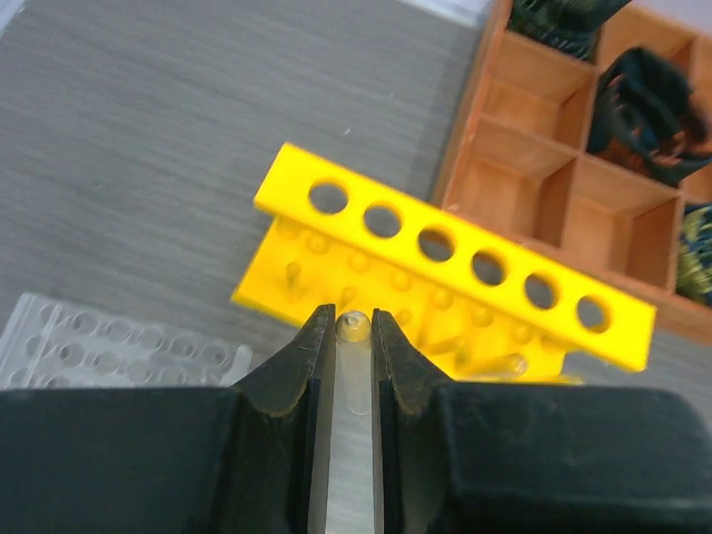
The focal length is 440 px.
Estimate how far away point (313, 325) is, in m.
0.126
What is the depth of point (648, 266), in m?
0.326
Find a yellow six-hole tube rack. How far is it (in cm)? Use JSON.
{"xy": [462, 254], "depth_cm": 23.4}
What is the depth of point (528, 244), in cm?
29.1
